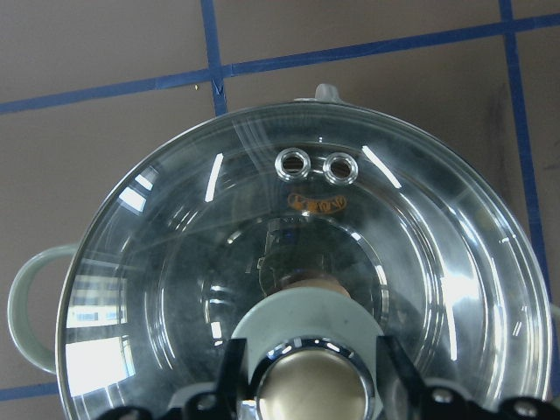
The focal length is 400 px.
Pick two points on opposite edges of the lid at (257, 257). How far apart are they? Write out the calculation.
Real span ≈ 20.8 cm
Opposite edges: (73, 263), (531, 250)
Span in pixels = √((531 − 73)² + (263 − 250)²) = 458 px
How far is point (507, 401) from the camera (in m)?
0.11
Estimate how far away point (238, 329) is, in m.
0.17
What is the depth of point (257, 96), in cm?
32.8
